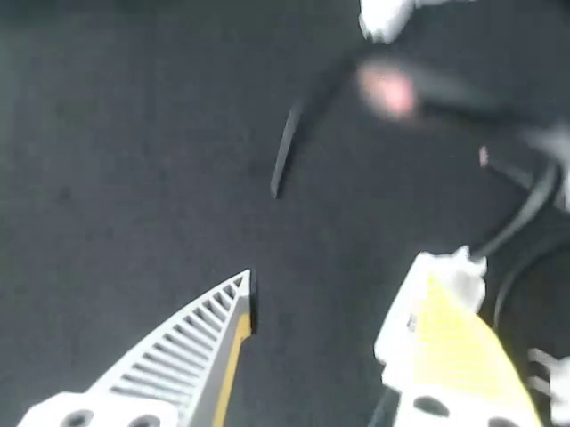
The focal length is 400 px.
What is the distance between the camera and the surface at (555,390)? approx. 16.0 cm
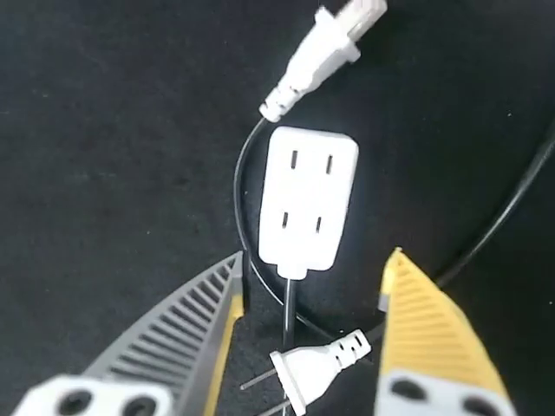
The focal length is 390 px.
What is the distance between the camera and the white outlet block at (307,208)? approx. 14.1 cm
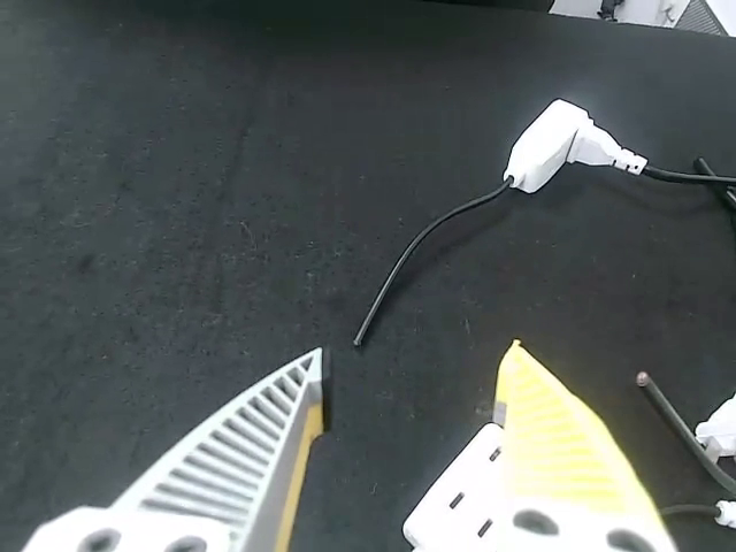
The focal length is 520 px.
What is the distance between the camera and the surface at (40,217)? approx. 25.2 cm
